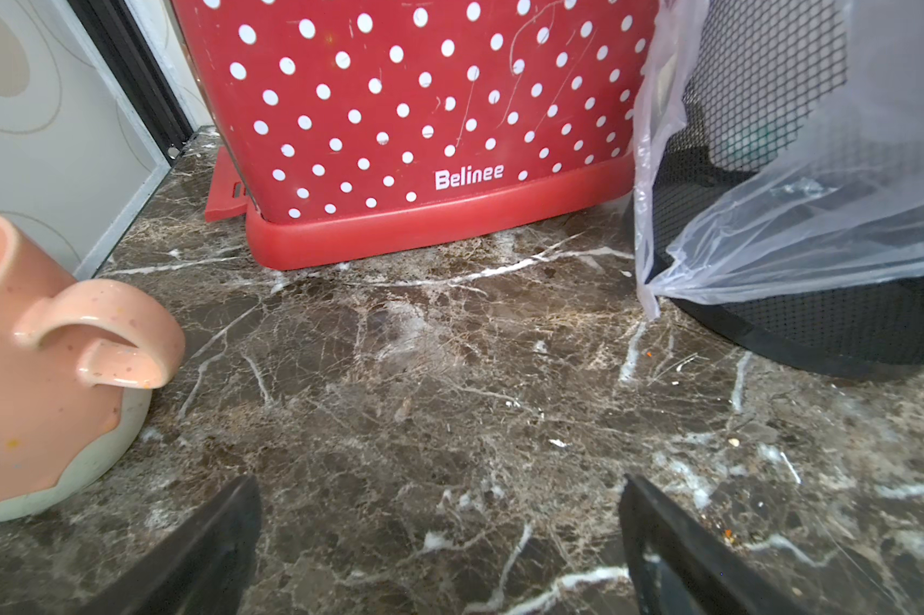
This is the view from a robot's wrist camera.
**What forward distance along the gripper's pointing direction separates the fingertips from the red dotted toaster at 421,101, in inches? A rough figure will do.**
Roughly 5 in ahead of the tips.

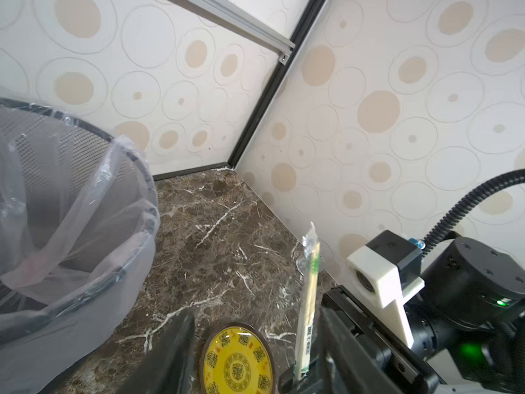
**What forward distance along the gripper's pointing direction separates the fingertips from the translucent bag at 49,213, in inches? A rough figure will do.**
Roughly 8 in ahead of the tips.

